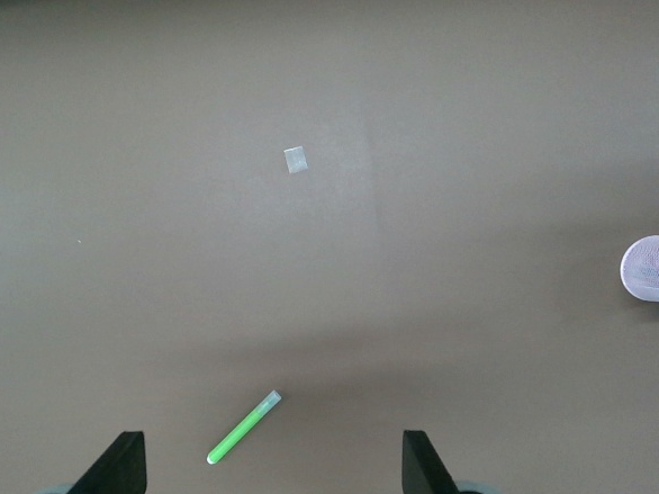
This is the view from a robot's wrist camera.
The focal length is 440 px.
Prompt: Q: how far are the fingertips from the green pen? (Unit: inches)
Response: ~16.9 in

